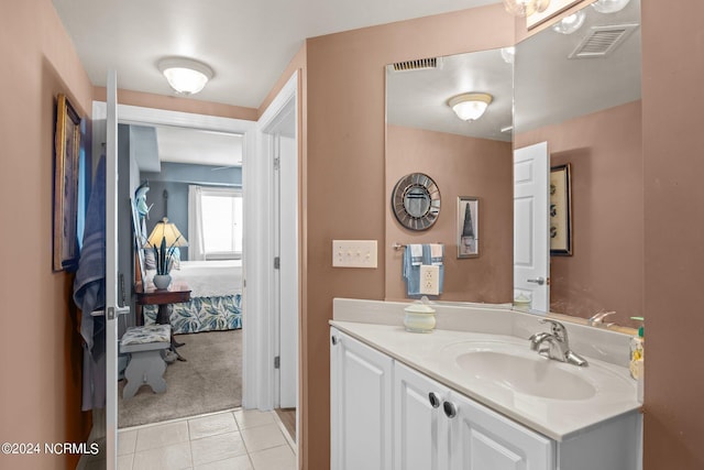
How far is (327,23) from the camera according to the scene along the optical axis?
73.2 inches

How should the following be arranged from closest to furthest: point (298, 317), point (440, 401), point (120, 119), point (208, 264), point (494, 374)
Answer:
1. point (440, 401)
2. point (494, 374)
3. point (298, 317)
4. point (120, 119)
5. point (208, 264)

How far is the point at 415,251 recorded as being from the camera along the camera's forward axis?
186 centimetres

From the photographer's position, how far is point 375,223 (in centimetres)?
193

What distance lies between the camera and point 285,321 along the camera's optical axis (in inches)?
115

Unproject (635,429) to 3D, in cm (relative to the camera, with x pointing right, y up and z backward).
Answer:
(70, -48, -100)

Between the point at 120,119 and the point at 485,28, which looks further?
the point at 120,119

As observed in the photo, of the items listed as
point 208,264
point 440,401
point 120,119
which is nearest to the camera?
point 440,401

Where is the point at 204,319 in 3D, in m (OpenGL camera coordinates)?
(-1.89, -1.08, -5.19)

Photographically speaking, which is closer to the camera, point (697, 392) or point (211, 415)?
point (697, 392)

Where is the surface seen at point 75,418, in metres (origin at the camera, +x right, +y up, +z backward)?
(-1.44, -0.96, -2.11)

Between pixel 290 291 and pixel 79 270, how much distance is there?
51.9 inches

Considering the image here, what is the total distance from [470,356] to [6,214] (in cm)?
156

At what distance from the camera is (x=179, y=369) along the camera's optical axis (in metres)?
3.79

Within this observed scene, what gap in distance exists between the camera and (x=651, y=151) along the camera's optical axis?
3.19 feet

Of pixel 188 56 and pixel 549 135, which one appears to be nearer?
pixel 549 135

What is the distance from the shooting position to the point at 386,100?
74.6 inches

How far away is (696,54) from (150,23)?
202 cm

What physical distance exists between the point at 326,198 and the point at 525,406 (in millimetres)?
1269

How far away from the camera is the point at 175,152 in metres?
5.75

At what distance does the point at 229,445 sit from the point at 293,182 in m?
1.76

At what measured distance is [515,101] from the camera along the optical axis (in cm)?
167

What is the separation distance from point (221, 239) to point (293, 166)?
15.6ft
